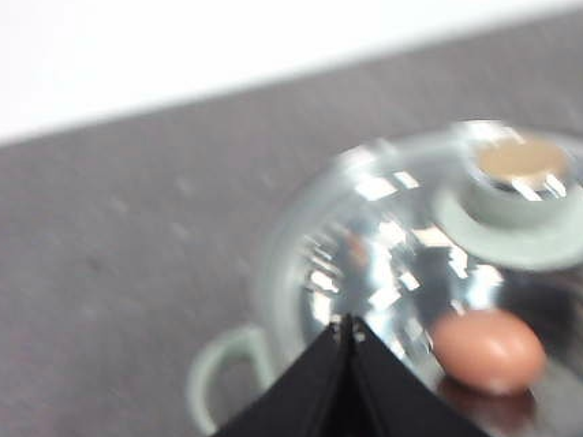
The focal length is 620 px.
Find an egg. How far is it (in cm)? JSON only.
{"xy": [488, 348], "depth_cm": 33.6}
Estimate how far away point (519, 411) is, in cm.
35.3
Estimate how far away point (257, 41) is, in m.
0.780
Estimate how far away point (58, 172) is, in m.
0.665
